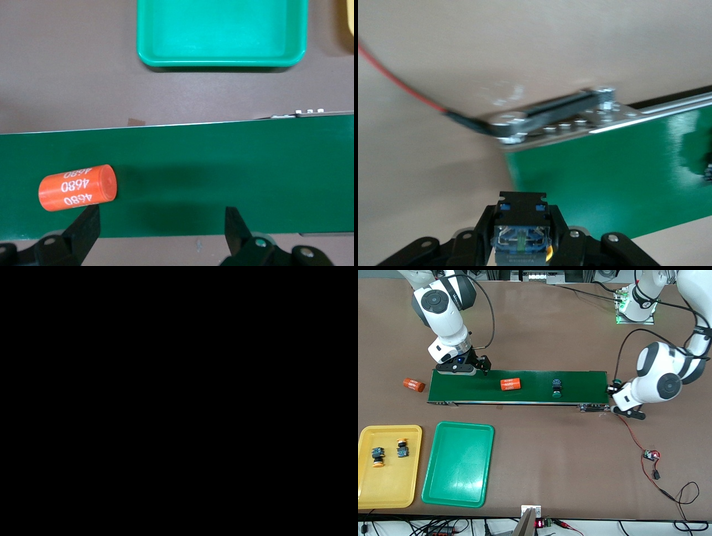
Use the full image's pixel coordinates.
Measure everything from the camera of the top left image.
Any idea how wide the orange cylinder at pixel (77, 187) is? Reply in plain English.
About 43 millimeters.
